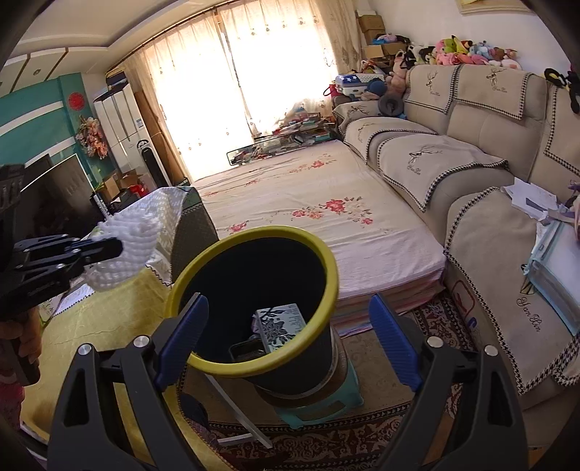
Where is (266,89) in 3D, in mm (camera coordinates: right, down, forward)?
(-255, -1764, 2238)

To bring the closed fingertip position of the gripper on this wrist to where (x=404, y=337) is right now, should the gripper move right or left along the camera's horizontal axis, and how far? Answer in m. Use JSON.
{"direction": "right", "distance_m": 0.045}

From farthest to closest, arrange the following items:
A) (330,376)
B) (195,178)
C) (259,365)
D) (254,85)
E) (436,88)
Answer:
(195,178) > (254,85) > (436,88) > (330,376) > (259,365)

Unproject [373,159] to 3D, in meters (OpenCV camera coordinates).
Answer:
(0.567, -0.511, 1.332)

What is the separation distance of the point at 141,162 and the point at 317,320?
274.4 cm

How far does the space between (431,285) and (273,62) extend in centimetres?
269.4

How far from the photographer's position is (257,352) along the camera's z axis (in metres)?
0.359

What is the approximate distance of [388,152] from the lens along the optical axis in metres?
1.079

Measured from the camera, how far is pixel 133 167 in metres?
2.104

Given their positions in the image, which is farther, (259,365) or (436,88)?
(436,88)

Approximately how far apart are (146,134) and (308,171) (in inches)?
79.98

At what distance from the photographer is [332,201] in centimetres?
127.3

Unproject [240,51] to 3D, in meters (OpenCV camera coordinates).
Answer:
(-0.559, -2.188, 1.904)

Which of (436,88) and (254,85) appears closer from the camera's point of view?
(436,88)

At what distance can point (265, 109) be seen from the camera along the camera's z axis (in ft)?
7.897

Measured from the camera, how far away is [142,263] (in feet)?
0.945

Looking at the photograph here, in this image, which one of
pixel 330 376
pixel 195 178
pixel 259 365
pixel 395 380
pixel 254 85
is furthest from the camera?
pixel 195 178

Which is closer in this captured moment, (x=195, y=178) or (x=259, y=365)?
(x=259, y=365)

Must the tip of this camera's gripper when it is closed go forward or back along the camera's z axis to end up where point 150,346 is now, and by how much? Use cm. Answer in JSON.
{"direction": "back", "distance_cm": 6.5}

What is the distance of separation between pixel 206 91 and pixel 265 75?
2.471ft

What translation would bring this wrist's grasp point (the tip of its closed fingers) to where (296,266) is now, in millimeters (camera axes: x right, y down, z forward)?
(12, 9, 212)

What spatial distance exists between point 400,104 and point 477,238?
164.4cm

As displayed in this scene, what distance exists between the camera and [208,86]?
2.153 metres

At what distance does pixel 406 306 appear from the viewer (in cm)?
79.7

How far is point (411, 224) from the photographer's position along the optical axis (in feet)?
3.043

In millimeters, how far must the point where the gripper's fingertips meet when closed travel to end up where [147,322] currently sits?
208

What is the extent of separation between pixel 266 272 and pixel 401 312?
716mm
